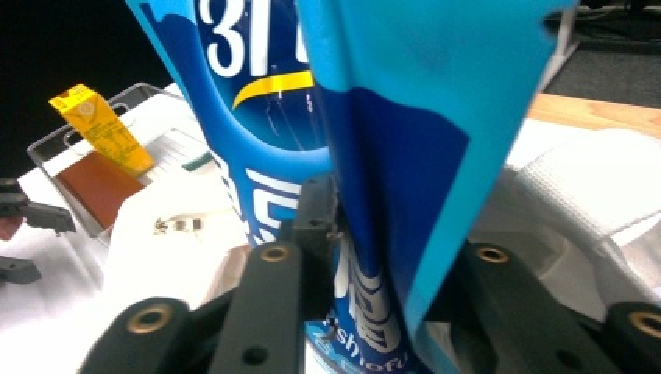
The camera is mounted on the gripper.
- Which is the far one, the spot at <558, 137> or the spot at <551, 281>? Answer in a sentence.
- As for the spot at <558, 137> and the spot at <551, 281>, the farther away is the spot at <558, 137>.
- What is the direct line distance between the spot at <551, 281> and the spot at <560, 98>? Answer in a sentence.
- The segment joining the spot at <551, 281> and the spot at <560, 98> has a length of 307 mm.
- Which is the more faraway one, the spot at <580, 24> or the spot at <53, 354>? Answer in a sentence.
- Between the spot at <53, 354> and the spot at <580, 24>, the one that lies farther from the camera is the spot at <580, 24>.
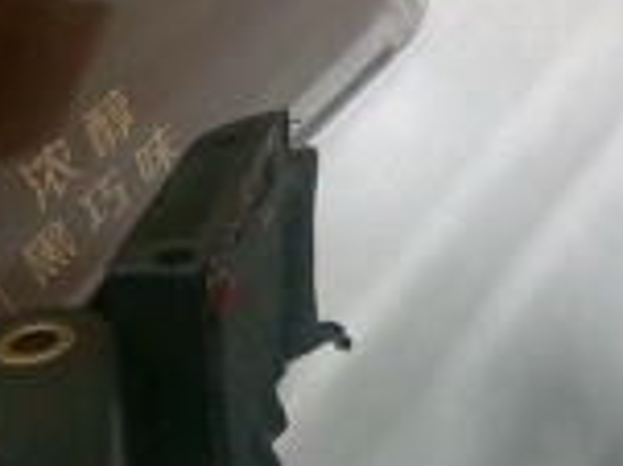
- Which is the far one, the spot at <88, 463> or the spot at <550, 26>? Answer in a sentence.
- As for the spot at <88, 463> and the spot at <550, 26>, the farther away is the spot at <550, 26>.
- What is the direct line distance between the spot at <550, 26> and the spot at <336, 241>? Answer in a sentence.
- The segment joining the spot at <550, 26> and the spot at <336, 241> has a length of 58 mm.
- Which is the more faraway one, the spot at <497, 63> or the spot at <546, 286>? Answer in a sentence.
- Between the spot at <546, 286> and the spot at <497, 63>, the one that lies farther from the camera is the spot at <497, 63>.
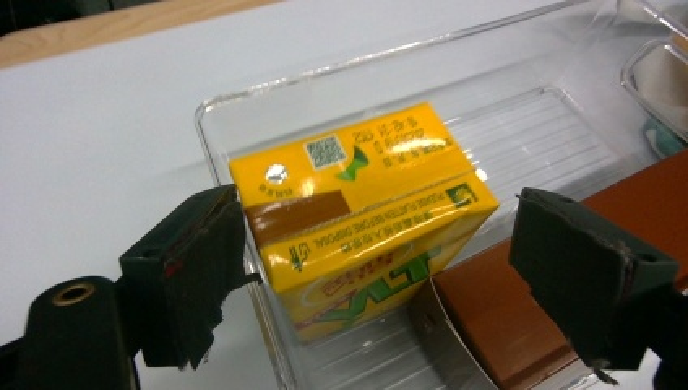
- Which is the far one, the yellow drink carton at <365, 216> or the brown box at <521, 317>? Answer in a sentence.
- As for the yellow drink carton at <365, 216> and the brown box at <521, 317>, the farther away is the brown box.
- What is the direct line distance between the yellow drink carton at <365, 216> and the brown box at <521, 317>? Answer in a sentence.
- The segment joining the yellow drink carton at <365, 216> and the brown box at <521, 317> has a length of 82 mm.
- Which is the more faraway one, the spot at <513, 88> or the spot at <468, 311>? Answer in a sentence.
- Between the spot at <468, 311> and the spot at <513, 88>, the one that lies farther from the camera is the spot at <513, 88>.
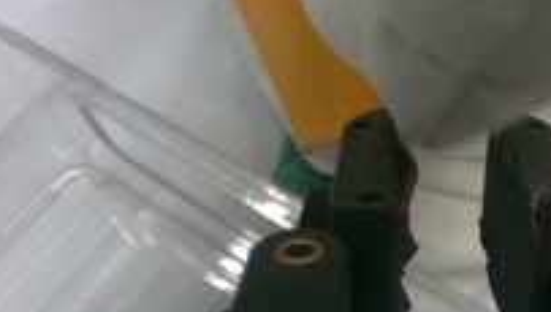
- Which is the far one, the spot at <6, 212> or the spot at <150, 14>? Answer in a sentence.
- As for the spot at <6, 212> and the spot at <150, 14>, the farther away is the spot at <150, 14>.
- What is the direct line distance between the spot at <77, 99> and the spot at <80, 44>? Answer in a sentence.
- The segment joining the spot at <77, 99> and the spot at <80, 44> has a length of 28 mm.
